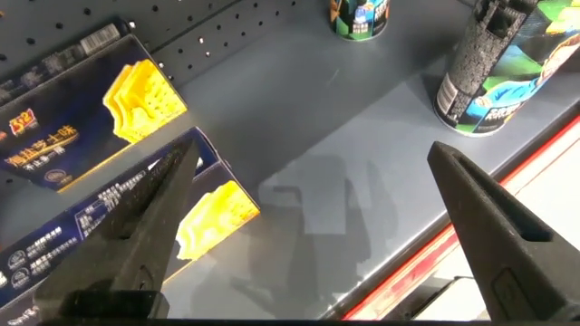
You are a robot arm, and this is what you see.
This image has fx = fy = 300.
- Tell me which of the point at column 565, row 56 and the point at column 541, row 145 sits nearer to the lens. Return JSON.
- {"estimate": "point at column 565, row 56"}
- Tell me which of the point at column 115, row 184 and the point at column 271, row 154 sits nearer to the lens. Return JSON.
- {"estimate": "point at column 115, row 184"}
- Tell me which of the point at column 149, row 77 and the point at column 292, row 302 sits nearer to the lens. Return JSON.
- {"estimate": "point at column 292, row 302"}
